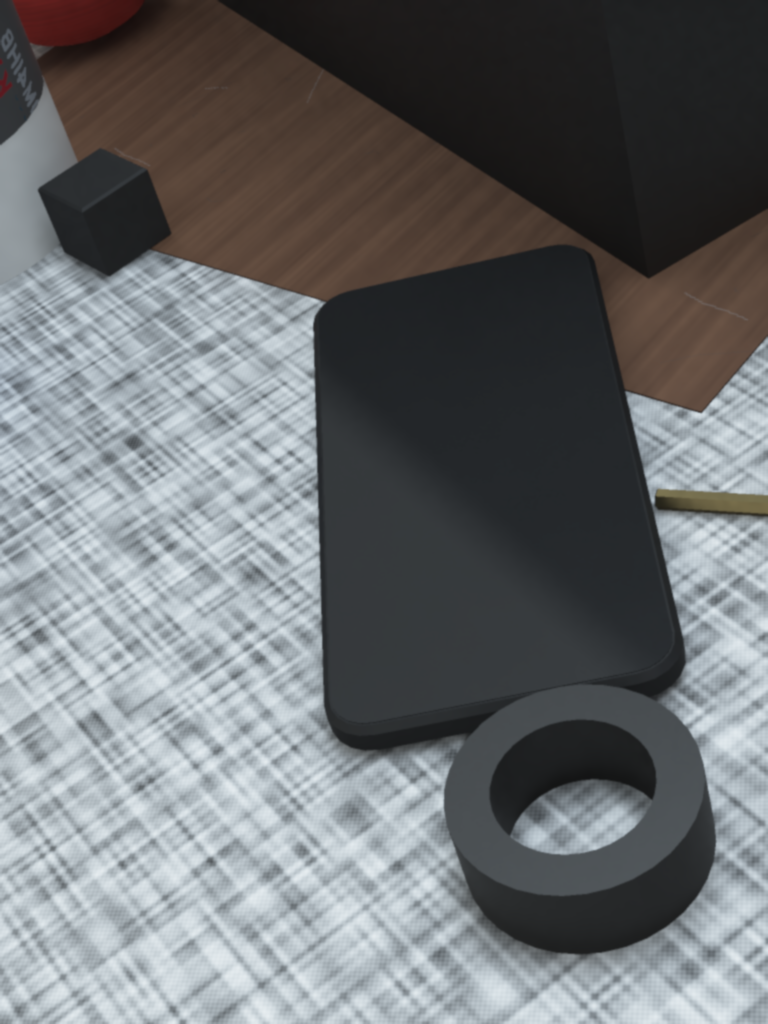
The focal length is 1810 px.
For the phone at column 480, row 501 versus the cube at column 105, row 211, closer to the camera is the phone.
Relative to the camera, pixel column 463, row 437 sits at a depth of 44 cm.
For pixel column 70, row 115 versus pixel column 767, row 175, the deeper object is pixel column 70, row 115.
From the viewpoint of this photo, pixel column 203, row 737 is 40 cm away.
